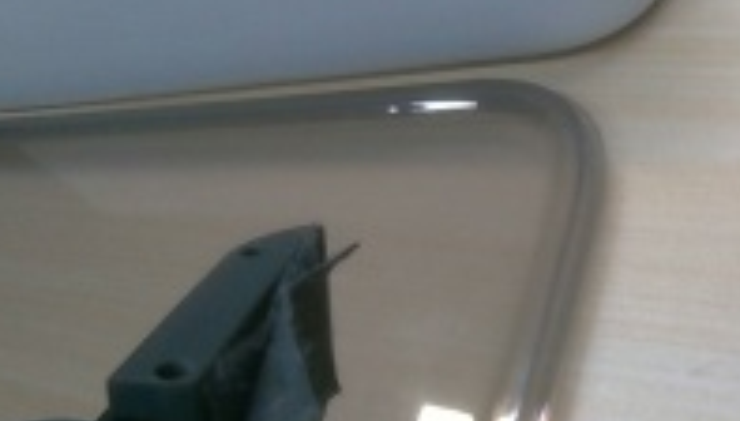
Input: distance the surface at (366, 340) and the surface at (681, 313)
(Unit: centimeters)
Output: About 7.3 centimetres.
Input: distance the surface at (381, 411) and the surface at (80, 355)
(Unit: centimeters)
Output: About 10.3 centimetres.
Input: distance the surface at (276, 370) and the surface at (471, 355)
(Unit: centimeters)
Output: About 9.6 centimetres.
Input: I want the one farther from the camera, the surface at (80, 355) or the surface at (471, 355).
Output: The surface at (80, 355).
